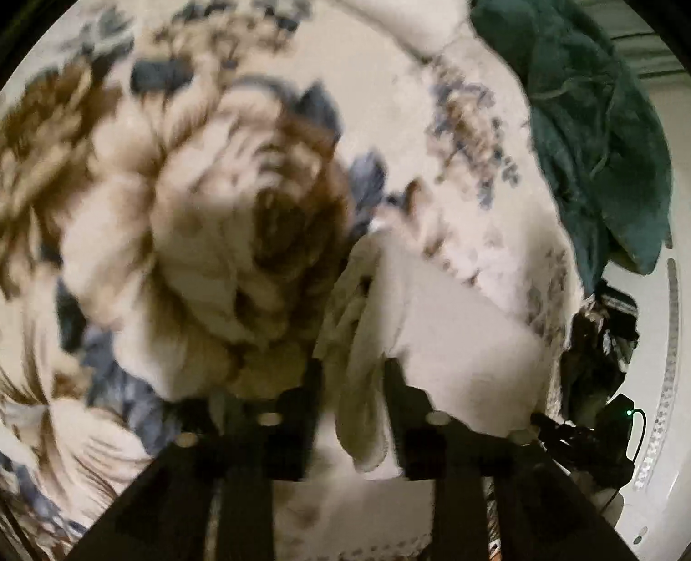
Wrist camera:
(1) What's the additional depth of the spot at pixel <239, 393> compared with the flower-patterned blanket @ <120, 201>? I need it in cm. Leave out the unit.
Solution: 3.7
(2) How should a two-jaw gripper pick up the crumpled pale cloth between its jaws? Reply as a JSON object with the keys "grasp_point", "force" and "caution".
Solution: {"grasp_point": "the raised, bunched fold at the cloth's left end", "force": "gentle but firm enough that the fabric does not slip", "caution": "avoid pinching the floral bedspread underneath"}
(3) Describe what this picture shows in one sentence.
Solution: A wide-angle view past two dark gripper jaws shows a crumpled pale cloth lying on a cream bedspread printed with large flowers, with dark green fabric and a small black device with a green light off to the right.
(4) Distance from the flower-patterned blanket @ <120, 201> to the spot at pixel <375, 73>? I need it in cm. Leave out the unit.
Solution: 23.1
